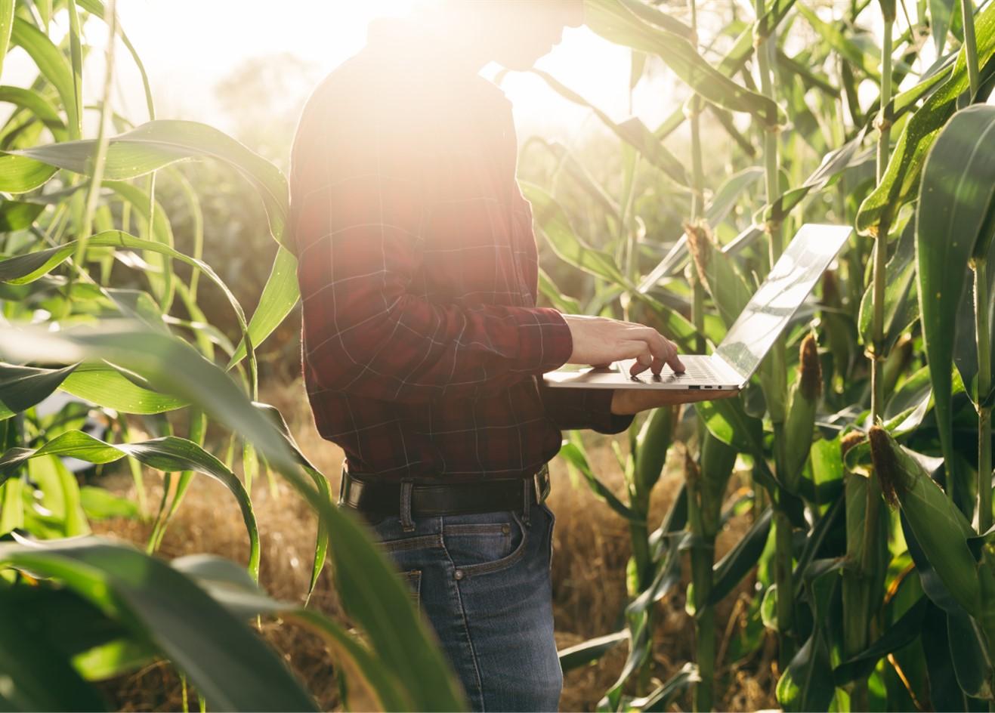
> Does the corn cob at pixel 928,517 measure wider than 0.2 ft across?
no
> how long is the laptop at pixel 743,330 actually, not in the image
about 1.2 ft
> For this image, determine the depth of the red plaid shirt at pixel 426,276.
about 5.3 ft
